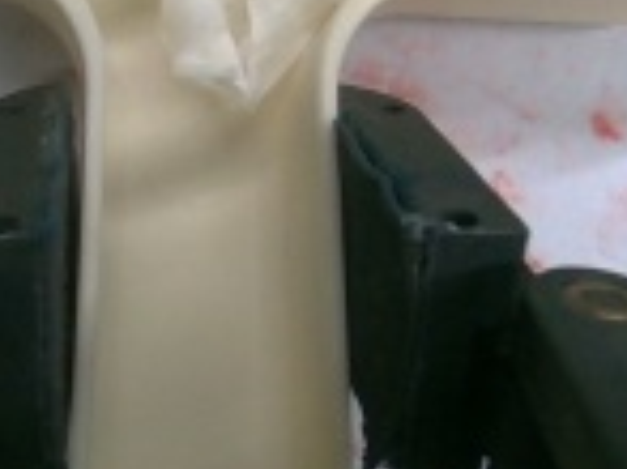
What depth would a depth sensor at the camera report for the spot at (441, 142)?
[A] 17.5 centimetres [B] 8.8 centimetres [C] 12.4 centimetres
B
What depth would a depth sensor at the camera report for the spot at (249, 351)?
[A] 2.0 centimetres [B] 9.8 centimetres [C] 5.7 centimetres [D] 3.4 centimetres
B
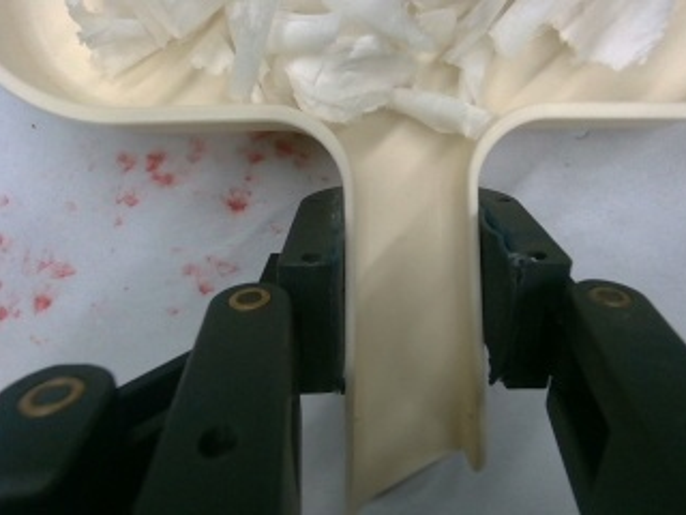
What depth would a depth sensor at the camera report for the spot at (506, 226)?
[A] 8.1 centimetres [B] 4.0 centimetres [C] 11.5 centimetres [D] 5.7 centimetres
A
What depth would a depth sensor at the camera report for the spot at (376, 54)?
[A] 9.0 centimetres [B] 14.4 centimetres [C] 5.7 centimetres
A
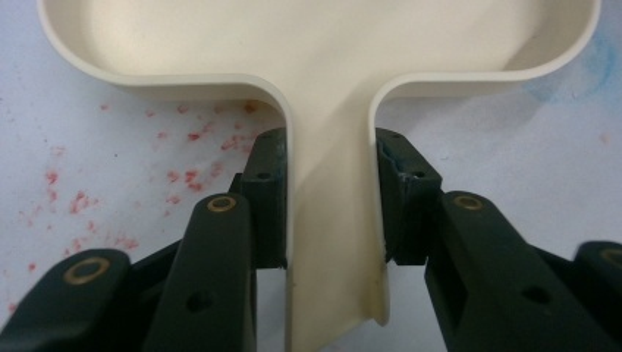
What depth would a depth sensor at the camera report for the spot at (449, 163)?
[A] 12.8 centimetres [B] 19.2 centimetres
A
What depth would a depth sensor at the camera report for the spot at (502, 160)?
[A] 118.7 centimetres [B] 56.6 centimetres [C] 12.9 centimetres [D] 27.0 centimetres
C
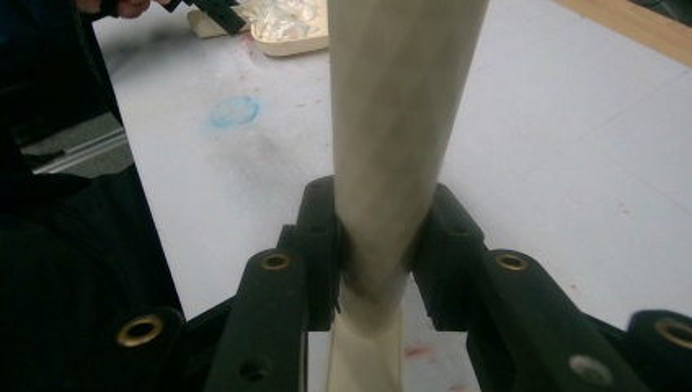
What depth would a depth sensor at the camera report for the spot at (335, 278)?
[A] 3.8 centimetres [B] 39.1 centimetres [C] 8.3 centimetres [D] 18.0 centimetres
C
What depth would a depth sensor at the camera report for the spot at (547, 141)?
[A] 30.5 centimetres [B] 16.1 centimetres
A
